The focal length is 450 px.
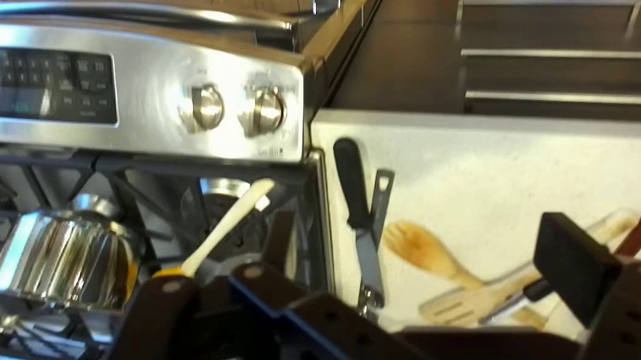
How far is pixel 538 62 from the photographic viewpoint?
642mm

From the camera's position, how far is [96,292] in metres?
0.559

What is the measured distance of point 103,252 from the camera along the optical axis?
56.7 centimetres

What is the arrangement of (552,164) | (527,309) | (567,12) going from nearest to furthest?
(552,164) < (527,309) < (567,12)

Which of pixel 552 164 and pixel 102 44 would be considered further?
pixel 102 44

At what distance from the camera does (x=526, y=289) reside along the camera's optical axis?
0.557 metres

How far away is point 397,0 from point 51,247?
96.2 centimetres

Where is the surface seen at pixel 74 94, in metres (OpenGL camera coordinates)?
(-0.298, 0.104, -0.549)

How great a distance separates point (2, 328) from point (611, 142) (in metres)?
1.086

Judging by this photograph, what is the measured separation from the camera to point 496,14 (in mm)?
913

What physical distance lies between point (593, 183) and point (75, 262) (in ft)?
1.965

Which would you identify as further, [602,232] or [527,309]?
[527,309]

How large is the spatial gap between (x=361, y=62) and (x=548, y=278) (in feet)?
2.025

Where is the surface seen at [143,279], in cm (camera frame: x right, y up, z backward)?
(-25.9, -14.5, -65.9)

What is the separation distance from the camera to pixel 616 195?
1.551 feet

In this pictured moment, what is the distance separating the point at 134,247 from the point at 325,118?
0.312 metres

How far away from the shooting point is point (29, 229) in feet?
1.777

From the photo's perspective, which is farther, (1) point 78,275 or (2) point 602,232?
(1) point 78,275

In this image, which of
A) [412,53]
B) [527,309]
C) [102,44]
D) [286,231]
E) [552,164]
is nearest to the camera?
[286,231]

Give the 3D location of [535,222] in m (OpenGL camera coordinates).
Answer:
(0.250, -0.050, -0.515)

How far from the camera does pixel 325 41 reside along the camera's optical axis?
0.605m

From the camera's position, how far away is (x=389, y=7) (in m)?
1.092

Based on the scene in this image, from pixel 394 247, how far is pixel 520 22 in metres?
0.552
